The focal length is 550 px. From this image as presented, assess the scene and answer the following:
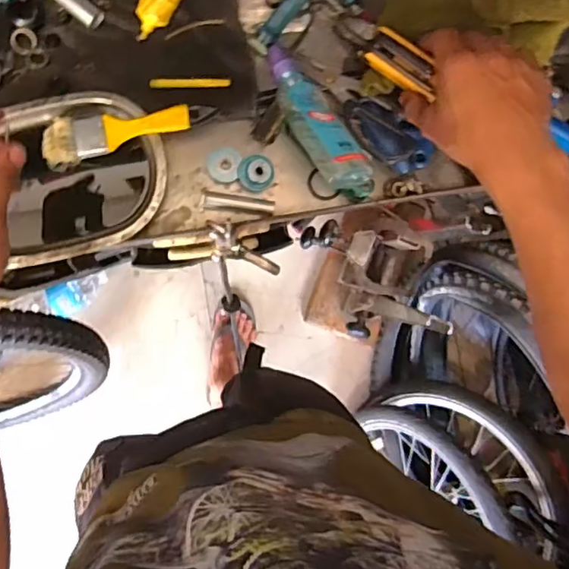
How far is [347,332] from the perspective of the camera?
54.80 inches

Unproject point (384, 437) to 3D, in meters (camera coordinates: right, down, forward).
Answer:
(0.206, 0.321, 1.281)

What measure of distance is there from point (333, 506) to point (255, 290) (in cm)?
106.0

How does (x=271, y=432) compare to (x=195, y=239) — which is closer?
(x=271, y=432)

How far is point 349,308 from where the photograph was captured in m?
1.349

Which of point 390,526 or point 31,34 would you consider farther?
point 31,34

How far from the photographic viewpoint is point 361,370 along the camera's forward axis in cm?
141.5

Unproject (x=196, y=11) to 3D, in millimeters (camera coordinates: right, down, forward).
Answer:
(-92, -285, 530)

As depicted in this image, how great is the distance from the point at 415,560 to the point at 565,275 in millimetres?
223

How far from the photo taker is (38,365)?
1.311m

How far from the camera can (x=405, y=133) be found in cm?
52.7

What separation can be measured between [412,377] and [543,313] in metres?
0.994

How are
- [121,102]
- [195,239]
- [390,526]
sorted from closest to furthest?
[390,526], [121,102], [195,239]

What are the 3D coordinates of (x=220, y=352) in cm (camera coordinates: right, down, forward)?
(-15.9, 15.5, 132.9)

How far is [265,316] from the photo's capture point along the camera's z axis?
1419mm

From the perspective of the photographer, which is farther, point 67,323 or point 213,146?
point 67,323

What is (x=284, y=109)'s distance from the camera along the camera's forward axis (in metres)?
0.510

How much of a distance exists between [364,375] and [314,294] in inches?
9.18

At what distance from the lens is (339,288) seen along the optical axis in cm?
135.3

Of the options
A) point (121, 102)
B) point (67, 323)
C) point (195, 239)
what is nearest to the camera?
point (121, 102)

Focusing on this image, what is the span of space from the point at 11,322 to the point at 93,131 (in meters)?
0.470

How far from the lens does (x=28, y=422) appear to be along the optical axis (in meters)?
1.332

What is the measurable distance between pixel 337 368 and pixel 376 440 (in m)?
0.201
